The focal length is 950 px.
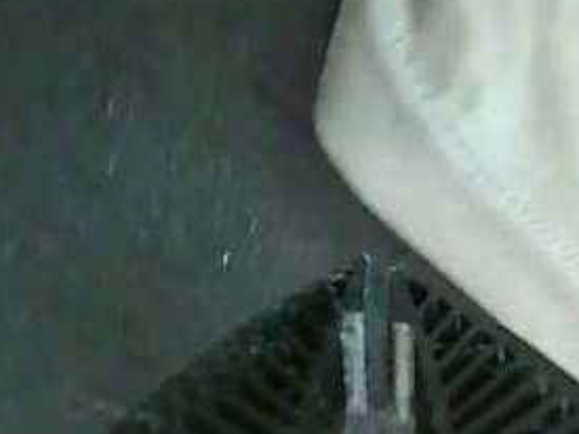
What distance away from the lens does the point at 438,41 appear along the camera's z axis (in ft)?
0.504

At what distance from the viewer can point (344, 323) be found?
0.124m

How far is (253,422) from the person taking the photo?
0.105 meters

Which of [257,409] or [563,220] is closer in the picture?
[257,409]

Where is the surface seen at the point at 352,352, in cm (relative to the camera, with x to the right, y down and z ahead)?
(0.8, 1.7, 12.3)

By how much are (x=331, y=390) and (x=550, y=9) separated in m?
0.072

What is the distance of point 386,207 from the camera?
174 mm

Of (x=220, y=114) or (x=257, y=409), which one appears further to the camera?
(x=220, y=114)

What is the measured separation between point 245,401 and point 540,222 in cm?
8.0

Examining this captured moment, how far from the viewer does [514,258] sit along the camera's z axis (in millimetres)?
173

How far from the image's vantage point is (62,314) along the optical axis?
0.672ft

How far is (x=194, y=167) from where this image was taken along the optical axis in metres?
0.179

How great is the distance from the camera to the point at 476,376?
0.357 feet

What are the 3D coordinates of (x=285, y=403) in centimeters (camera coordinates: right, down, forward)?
(0.0, 2.1, 10.9)

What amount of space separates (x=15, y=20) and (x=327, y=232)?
0.065 meters

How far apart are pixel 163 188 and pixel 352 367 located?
0.071 meters

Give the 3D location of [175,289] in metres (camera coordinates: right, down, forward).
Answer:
(-0.022, 0.014, 0.196)

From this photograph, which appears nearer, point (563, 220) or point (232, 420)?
point (232, 420)

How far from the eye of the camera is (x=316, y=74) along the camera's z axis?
16.3cm

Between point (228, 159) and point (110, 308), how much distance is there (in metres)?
0.045

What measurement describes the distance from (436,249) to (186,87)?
5.4 centimetres
